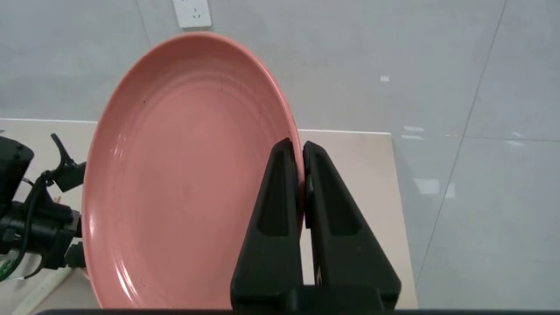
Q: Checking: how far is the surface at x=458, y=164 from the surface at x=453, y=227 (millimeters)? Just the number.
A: 222
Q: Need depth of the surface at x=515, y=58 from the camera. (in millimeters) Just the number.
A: 558
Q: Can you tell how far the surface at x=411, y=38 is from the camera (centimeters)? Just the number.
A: 58.6
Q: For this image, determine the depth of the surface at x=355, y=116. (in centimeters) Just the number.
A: 71.4
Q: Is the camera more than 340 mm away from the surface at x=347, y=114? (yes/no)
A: Yes.
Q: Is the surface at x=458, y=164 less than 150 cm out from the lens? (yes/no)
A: Yes.
